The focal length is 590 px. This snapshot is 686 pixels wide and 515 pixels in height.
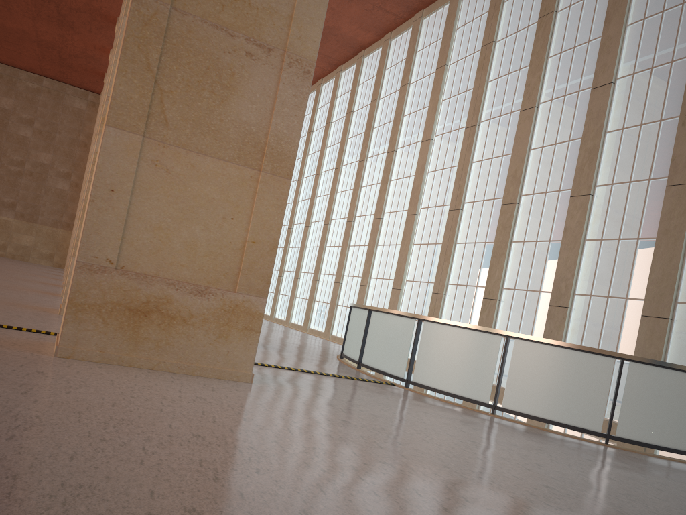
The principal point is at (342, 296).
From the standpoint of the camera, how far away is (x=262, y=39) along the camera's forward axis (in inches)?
385

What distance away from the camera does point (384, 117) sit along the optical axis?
106ft

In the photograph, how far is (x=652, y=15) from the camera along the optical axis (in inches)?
684

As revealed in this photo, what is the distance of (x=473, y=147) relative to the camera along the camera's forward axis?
947 inches

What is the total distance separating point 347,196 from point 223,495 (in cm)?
3111

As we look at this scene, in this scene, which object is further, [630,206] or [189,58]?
[630,206]

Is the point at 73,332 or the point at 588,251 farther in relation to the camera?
the point at 588,251

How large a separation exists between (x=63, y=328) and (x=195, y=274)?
2.09m

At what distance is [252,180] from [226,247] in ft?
3.95

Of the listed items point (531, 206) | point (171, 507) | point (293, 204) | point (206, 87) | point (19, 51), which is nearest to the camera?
point (171, 507)

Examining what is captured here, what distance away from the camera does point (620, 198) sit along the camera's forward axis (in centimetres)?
1719

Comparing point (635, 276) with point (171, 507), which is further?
point (635, 276)

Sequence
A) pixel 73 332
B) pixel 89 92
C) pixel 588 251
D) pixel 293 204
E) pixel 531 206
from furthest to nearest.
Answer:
pixel 89 92 > pixel 293 204 > pixel 531 206 > pixel 588 251 > pixel 73 332

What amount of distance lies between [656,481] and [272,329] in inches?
787

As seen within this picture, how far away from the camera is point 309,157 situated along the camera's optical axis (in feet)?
137

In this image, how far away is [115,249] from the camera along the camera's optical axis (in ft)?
29.6

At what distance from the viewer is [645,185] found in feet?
54.1

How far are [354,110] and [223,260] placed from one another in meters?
28.6

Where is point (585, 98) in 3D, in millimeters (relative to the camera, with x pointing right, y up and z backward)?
(7833, 6381, -19173)

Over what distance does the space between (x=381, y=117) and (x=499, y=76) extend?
995 centimetres

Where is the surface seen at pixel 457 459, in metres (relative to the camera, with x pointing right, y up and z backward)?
(1.42, -2.01, -7.34)

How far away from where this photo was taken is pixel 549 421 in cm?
1165

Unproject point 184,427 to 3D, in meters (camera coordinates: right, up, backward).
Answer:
(-1.65, -1.36, -6.18)
